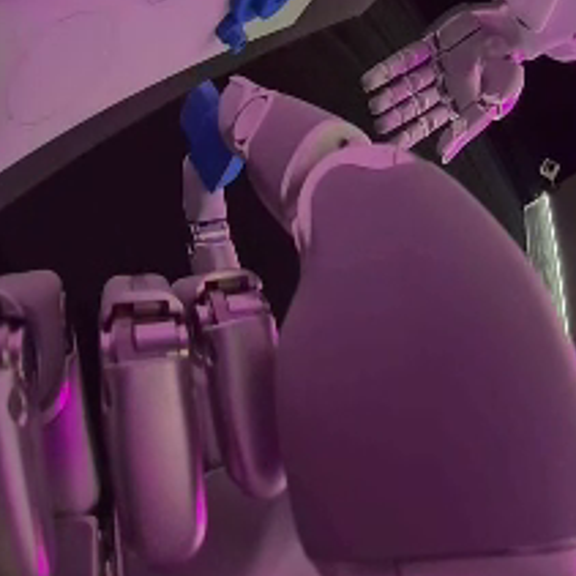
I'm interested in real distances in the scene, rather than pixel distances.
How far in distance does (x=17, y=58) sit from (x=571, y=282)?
2518 millimetres

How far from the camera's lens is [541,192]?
2625mm

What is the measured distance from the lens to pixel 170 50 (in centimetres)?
22.4

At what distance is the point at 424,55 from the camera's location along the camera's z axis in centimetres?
29.4

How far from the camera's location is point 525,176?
264.7 centimetres

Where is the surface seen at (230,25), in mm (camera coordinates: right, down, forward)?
(-43, -153, 241)

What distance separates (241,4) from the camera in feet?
0.719

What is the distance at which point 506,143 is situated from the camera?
2576 millimetres

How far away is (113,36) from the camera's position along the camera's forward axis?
15.9 centimetres

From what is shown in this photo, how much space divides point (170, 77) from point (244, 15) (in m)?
0.073

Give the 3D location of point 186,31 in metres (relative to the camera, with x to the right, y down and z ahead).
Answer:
(-0.070, -0.137, 0.219)

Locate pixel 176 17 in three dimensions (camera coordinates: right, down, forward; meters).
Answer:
(-0.069, -0.130, 0.193)

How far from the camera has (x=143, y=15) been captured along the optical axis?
16.4cm

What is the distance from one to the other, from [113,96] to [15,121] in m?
0.082

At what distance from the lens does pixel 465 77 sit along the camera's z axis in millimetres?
281
